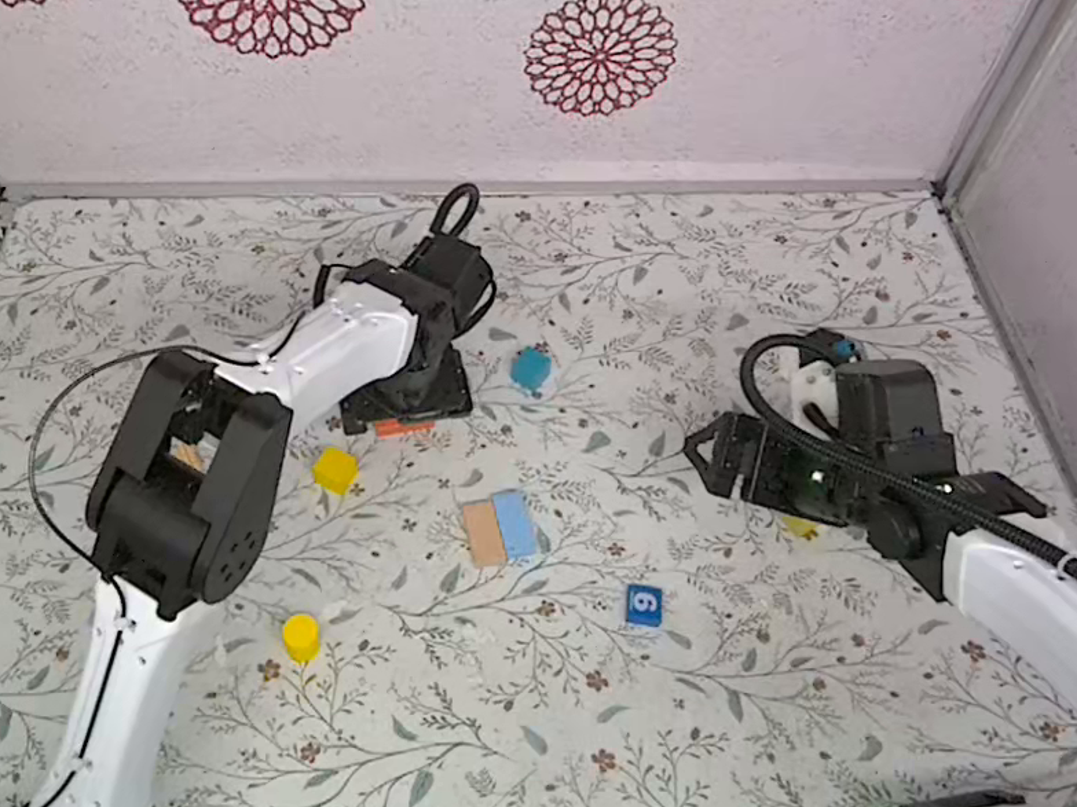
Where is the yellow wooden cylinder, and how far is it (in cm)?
(300, 637), 86.8 cm
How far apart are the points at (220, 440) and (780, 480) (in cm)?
43.3
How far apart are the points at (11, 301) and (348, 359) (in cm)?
61.2
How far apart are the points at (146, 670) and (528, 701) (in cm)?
37.9
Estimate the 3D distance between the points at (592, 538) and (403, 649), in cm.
20.2
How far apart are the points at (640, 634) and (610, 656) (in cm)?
3.4
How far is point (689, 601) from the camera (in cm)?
91.6
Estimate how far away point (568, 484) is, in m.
0.989
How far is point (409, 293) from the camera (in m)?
0.757
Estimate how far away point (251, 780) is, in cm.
82.0
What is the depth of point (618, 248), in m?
1.188
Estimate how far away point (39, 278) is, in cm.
116.2
